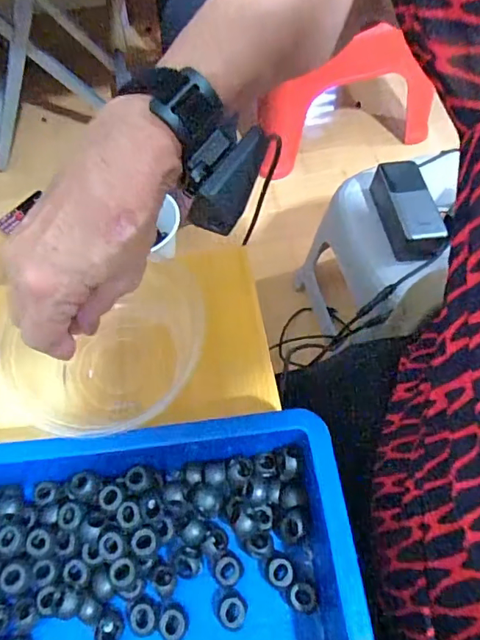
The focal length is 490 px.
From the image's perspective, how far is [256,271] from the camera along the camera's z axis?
3.210 ft

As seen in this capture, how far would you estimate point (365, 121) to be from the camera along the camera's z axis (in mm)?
1196

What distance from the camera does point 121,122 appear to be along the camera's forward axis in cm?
25.9

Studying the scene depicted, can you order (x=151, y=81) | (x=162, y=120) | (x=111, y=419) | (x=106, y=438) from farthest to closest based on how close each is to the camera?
(x=151, y=81), (x=111, y=419), (x=106, y=438), (x=162, y=120)

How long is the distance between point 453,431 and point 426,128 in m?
1.068

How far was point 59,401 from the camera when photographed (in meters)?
0.362

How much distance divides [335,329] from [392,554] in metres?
0.630

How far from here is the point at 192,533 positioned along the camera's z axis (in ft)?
0.997

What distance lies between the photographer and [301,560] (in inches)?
12.02

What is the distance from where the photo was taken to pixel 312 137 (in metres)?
1.163

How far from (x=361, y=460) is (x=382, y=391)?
57mm

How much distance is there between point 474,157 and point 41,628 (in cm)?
35.1

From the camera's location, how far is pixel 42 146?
4.193ft

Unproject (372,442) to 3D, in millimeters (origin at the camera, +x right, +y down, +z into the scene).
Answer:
(103, 95, 402)

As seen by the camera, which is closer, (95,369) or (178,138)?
(178,138)

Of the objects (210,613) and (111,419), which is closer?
(210,613)

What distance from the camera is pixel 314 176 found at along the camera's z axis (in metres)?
1.170

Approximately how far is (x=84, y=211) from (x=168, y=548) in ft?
0.674

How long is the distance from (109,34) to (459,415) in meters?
1.415

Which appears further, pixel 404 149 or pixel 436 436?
pixel 404 149

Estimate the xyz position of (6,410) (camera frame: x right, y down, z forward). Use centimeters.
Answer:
(-17.3, 6.6, 35.8)

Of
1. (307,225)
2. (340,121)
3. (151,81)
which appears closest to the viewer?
(307,225)

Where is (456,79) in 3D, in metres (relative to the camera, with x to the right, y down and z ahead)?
(0.105, -0.118, 0.235)
